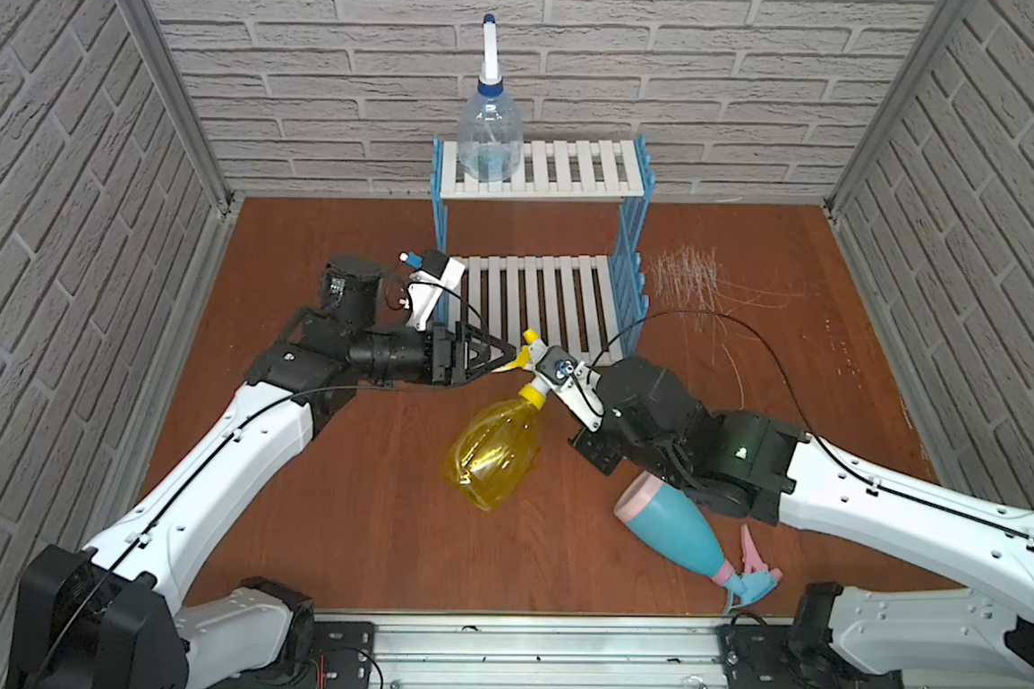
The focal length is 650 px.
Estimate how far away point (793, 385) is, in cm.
99.5
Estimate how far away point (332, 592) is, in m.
0.806
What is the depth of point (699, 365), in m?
1.008
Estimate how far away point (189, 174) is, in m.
1.164
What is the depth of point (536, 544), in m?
0.842
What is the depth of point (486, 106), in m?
0.801
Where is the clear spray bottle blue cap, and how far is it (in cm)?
(490, 134), 88.8 cm
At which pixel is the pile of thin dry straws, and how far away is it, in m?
(703, 298), 1.094 m
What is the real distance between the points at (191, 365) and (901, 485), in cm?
94.0
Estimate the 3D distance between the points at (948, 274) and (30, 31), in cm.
126.9
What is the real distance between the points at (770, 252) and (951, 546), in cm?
76.2
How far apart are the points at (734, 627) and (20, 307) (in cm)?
89.9
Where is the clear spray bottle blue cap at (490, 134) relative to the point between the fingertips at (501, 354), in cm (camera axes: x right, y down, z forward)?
-1.5, -28.0, 15.0
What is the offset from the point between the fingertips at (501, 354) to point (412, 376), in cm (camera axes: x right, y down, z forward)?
-9.4, 1.4, -6.1
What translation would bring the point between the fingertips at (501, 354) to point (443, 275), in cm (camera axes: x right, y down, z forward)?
-6.4, -9.1, -2.9
